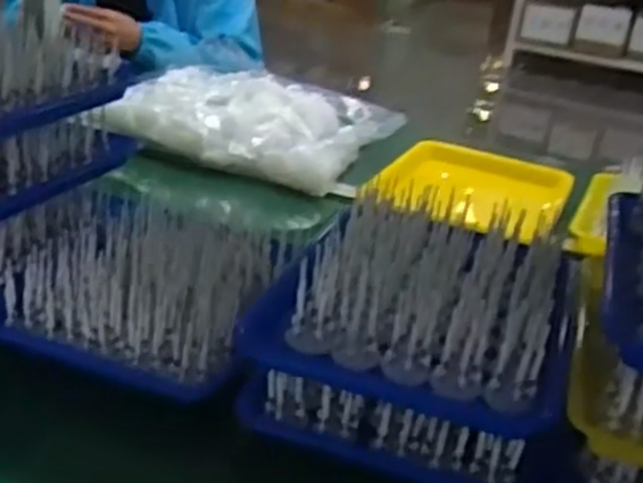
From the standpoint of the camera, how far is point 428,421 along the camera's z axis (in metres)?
0.66

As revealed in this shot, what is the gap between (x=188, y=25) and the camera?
163.6 cm

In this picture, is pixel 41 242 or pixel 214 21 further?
pixel 214 21

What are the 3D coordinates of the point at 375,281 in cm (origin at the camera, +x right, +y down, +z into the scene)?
(4.2, 3.2, 65.6)

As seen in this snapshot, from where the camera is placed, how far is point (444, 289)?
2.205ft

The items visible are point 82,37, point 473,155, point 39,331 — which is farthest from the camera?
point 82,37

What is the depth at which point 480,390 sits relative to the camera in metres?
0.62

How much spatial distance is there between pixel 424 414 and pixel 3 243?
0.45 metres

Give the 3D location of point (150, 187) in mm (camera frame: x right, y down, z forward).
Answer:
(-260, -82, 1273)

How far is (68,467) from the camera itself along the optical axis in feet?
2.55

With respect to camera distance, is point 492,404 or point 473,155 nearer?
point 492,404

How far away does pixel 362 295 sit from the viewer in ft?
2.14

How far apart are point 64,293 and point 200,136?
1.684 ft

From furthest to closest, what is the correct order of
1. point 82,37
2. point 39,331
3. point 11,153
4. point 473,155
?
point 82,37 → point 473,155 → point 11,153 → point 39,331

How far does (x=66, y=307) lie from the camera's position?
75.3cm

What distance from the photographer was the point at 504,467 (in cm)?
64.9

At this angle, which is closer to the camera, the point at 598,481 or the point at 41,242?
the point at 598,481

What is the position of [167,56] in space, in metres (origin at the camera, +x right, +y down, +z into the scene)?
(-0.277, -0.333, 1.509)

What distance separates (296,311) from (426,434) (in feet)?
0.46

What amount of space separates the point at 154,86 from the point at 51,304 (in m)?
0.63

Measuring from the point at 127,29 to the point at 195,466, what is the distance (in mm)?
975

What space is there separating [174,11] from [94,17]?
210 millimetres

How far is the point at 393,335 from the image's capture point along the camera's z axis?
2.104 ft
